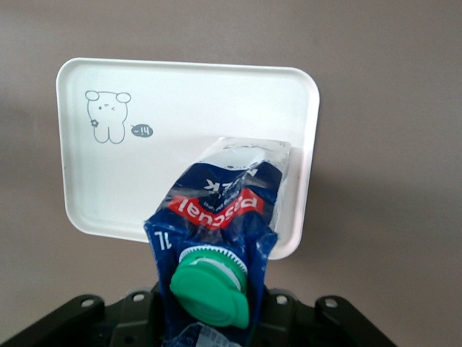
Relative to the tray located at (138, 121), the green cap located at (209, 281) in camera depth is closer.
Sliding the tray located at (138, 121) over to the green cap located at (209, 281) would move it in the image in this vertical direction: down.
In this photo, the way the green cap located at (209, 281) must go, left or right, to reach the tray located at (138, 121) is left.
